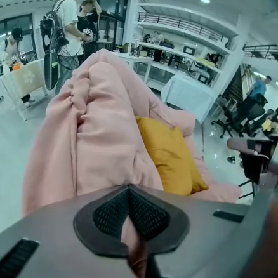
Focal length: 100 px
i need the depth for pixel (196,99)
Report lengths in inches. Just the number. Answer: 45.9
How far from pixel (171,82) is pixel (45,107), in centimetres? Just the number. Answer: 210.6
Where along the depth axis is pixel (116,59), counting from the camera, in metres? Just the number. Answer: 0.265
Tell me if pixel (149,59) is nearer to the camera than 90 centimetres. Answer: No.
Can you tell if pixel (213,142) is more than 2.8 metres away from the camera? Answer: No.
